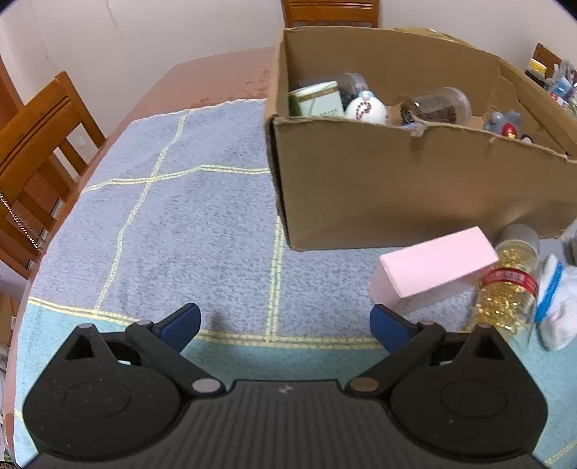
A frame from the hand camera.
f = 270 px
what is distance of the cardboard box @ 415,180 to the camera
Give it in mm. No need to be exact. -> 123 mm
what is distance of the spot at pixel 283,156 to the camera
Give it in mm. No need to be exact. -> 121 mm
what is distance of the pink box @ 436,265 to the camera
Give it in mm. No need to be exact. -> 134 mm
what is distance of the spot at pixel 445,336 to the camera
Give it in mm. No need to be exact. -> 85 mm
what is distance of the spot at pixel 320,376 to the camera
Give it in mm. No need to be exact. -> 144 mm
